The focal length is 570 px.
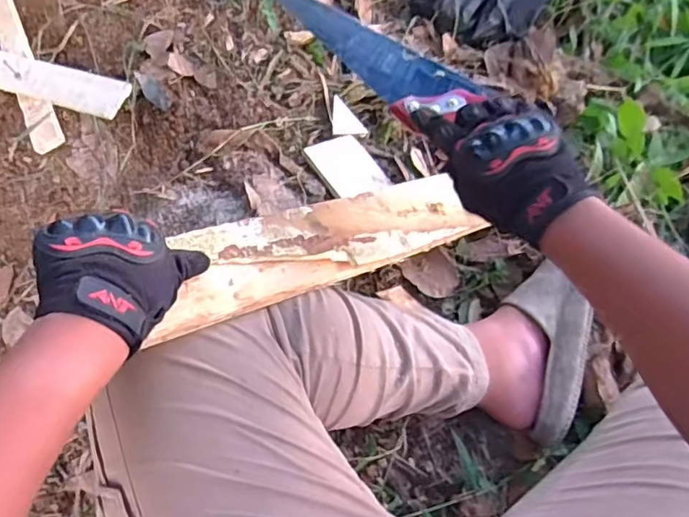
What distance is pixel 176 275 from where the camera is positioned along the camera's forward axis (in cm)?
43.8

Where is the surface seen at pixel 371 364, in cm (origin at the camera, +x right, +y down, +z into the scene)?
(2.5, 10.5, 57.1)

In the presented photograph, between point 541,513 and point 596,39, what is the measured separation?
0.87m

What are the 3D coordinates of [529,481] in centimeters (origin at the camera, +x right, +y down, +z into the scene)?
(20.6, 25.3, 67.5)

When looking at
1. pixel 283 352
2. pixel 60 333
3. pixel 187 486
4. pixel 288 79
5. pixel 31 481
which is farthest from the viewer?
pixel 288 79

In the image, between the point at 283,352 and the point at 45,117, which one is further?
the point at 45,117

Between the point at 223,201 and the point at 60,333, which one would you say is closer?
the point at 60,333

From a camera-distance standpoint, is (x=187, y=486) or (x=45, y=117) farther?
(x=45, y=117)

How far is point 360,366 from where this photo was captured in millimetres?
562

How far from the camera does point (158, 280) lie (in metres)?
0.40

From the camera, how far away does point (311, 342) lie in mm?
535

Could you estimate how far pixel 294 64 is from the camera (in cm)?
87.2

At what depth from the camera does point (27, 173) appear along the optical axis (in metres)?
0.71

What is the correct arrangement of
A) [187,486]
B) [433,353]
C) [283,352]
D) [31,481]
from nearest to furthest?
1. [31,481]
2. [187,486]
3. [283,352]
4. [433,353]

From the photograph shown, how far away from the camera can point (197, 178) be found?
756 millimetres

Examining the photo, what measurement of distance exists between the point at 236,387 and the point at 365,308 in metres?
0.18

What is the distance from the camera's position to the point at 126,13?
2.639 feet

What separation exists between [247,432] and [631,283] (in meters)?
0.31

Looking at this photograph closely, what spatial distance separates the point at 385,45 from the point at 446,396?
1.388 feet

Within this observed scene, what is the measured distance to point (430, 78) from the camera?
67.4cm

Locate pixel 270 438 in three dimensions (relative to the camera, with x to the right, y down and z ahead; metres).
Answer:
(-0.062, 0.150, 0.467)

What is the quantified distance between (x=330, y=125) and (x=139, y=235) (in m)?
0.51

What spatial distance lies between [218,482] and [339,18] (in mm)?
589
